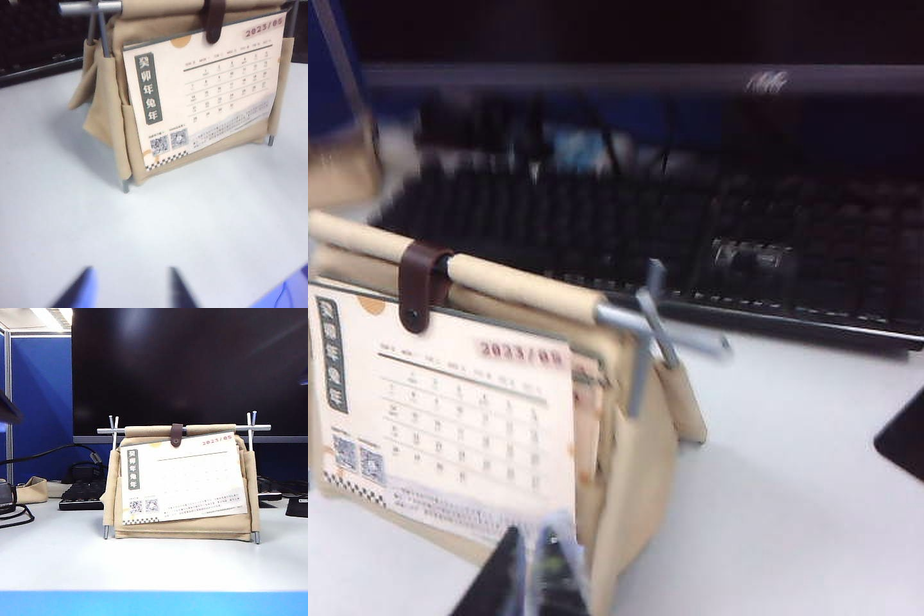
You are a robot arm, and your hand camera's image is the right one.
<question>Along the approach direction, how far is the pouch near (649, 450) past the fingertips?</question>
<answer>4.3in.</answer>
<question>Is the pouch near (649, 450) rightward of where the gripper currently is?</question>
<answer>Yes.</answer>
